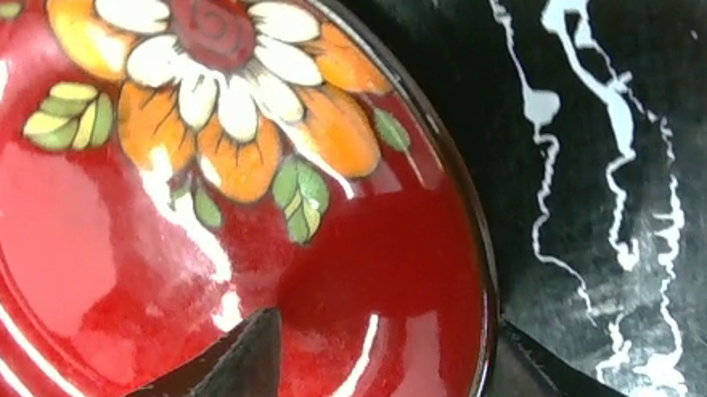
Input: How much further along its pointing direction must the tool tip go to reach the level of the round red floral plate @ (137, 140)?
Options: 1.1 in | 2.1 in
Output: 1.1 in
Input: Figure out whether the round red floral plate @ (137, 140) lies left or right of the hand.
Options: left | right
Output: left
